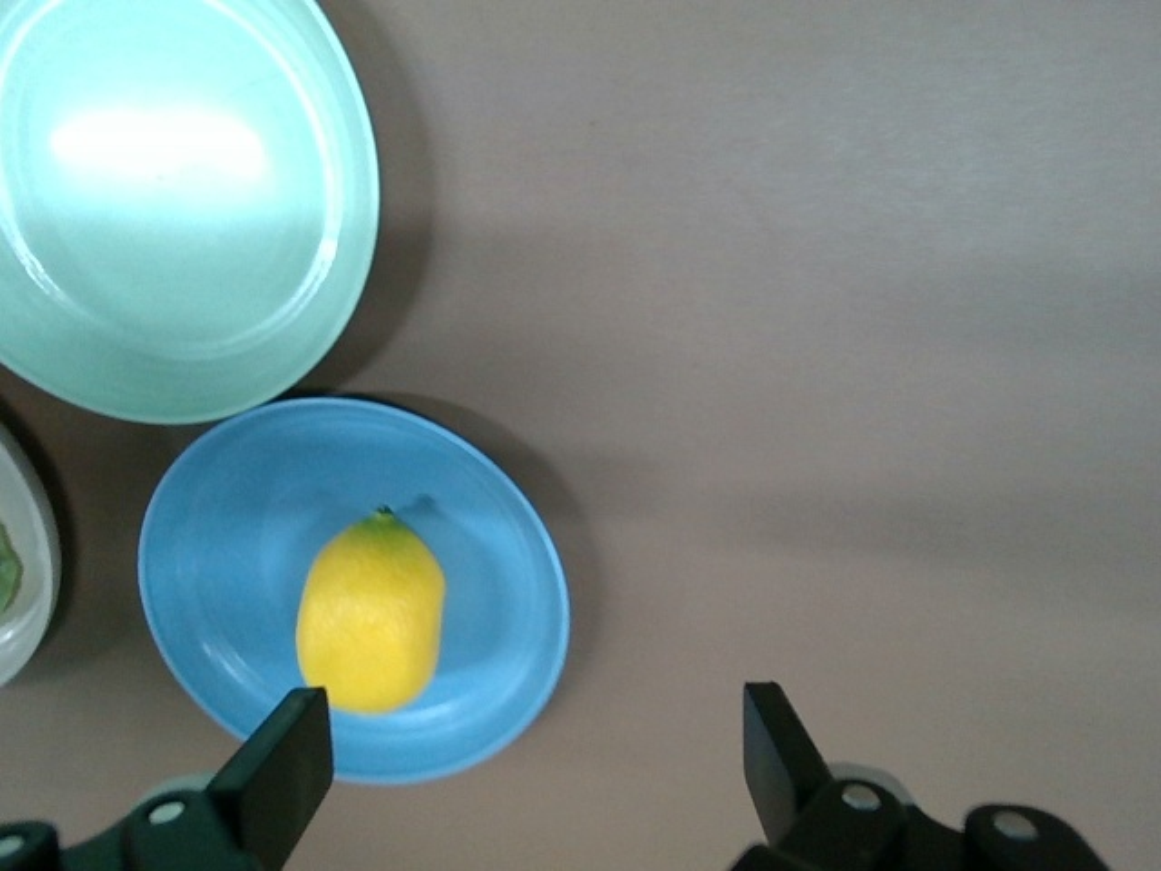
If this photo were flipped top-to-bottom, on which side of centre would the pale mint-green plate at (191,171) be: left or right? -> Left
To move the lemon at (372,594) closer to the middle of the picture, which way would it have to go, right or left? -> Right
